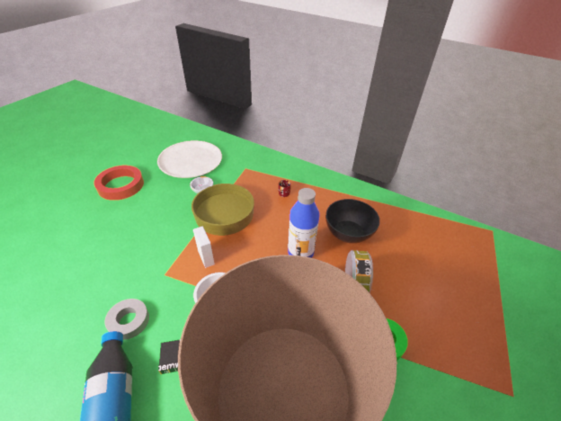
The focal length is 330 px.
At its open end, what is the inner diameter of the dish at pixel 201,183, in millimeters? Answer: 49
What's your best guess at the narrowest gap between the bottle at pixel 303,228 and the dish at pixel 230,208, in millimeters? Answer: 106
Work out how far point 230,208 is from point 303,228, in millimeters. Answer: 233
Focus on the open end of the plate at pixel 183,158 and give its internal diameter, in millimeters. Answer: 164
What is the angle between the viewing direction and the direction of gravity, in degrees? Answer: 46
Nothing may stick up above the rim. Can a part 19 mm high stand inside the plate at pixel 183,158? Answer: no
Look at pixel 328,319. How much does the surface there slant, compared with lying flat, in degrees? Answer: 81
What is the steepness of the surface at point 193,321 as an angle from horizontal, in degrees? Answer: 86
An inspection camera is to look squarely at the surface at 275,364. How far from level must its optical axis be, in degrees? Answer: 90
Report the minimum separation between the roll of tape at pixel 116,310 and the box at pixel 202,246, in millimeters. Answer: 126
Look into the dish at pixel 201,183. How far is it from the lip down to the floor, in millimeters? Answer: 15
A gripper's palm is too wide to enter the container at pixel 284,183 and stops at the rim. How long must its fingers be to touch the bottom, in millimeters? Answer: 23
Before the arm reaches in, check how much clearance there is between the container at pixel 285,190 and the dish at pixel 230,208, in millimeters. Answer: 74
